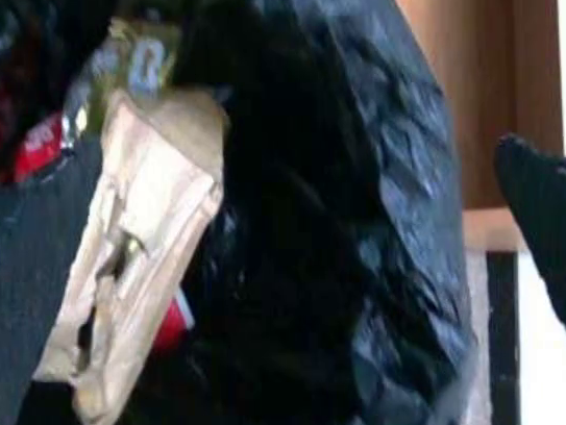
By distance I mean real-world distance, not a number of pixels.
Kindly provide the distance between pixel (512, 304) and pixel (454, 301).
71 cm
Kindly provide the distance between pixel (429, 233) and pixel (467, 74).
60 cm
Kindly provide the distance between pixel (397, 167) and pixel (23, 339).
15 cm
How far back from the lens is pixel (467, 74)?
75 cm
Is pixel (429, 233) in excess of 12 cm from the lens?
yes
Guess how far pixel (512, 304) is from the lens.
84 cm
